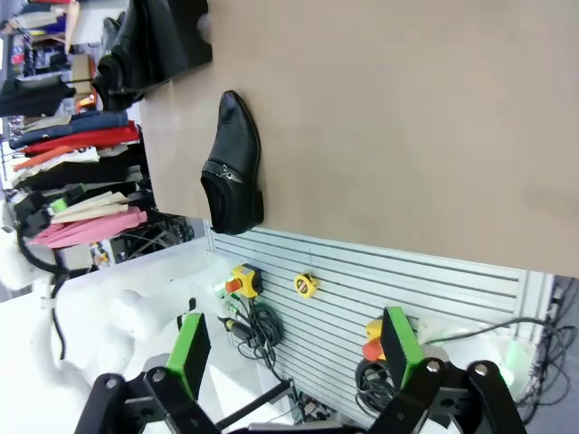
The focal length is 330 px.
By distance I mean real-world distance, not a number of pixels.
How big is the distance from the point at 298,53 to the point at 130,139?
1.680 meters

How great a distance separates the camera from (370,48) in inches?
15.08

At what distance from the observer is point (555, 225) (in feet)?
0.899

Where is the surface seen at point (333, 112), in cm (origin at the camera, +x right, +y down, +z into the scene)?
(6.5, -16.3, 46.0)

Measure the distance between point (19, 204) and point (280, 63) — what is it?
620mm

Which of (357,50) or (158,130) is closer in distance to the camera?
(357,50)

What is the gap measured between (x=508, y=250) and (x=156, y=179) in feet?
3.347

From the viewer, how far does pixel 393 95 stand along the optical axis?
384mm

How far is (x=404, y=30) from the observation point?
13.38 inches

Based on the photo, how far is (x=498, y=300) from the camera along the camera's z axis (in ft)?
1.526

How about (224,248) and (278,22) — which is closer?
(278,22)

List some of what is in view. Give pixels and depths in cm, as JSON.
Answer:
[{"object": "loose shoe", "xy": [233, 166], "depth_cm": 58.3}, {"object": "stand", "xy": [176, 37], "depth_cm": 58.1}]

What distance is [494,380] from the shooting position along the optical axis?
0.084m

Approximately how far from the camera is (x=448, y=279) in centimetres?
53.4

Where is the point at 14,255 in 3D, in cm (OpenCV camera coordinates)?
(-61.0, 7.0, 53.9)

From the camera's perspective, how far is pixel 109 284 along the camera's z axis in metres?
1.773

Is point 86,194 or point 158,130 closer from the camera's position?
point 158,130

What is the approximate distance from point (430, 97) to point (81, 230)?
73.41 inches
